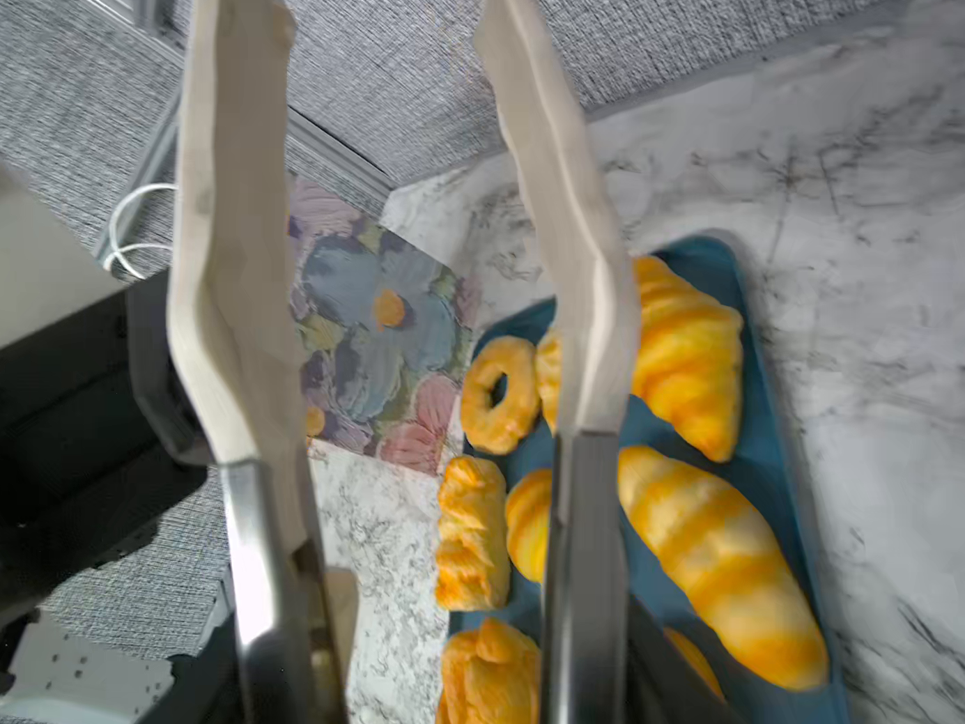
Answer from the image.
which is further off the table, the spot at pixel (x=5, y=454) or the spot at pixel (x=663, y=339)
the spot at pixel (x=5, y=454)
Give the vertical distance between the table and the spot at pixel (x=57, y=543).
307 mm
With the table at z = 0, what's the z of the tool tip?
250 mm
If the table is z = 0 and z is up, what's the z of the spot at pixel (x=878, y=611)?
0 mm
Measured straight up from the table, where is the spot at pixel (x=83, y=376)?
320 mm
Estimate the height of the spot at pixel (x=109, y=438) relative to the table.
306 mm
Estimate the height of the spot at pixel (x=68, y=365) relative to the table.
325 mm
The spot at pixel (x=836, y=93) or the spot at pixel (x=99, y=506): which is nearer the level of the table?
the spot at pixel (x=836, y=93)
